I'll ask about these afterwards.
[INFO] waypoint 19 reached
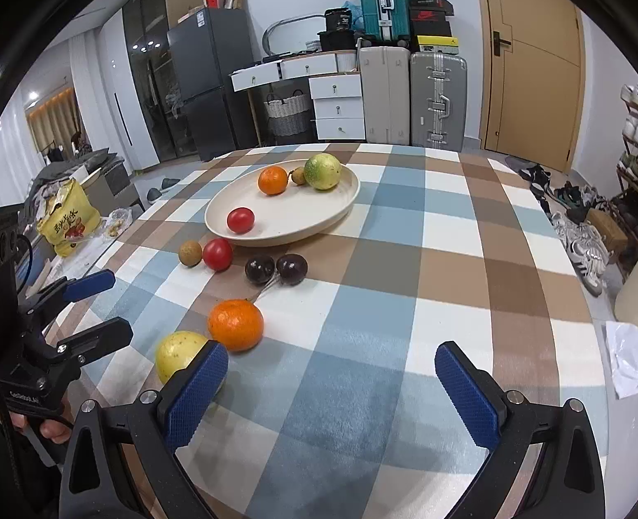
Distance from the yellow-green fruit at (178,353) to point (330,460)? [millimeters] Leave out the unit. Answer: 129
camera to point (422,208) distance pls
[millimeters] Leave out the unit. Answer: 317
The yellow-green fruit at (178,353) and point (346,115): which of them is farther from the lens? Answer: point (346,115)
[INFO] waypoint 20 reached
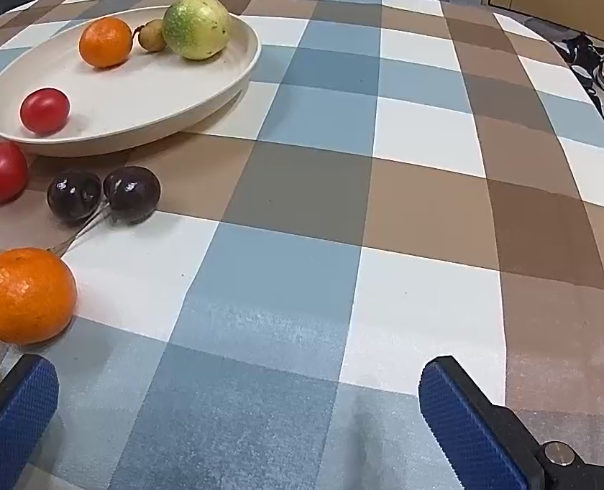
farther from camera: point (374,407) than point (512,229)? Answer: No.
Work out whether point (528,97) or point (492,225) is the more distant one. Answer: point (528,97)
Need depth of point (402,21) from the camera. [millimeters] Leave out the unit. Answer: 419
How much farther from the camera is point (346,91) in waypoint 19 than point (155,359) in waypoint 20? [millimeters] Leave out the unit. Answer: 1414
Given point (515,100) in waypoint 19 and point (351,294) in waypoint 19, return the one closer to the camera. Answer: point (351,294) in waypoint 19
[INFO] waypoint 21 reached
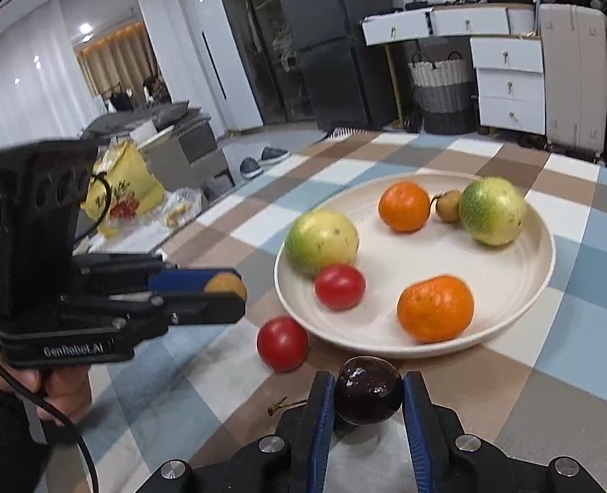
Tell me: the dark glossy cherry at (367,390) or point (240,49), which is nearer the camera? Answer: dark glossy cherry at (367,390)
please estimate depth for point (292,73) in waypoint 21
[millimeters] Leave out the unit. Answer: 2690
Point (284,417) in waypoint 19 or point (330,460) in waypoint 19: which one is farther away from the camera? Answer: point (284,417) in waypoint 19
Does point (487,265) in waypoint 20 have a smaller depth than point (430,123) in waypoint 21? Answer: Yes.
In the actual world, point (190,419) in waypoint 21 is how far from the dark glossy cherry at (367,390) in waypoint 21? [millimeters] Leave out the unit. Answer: 160
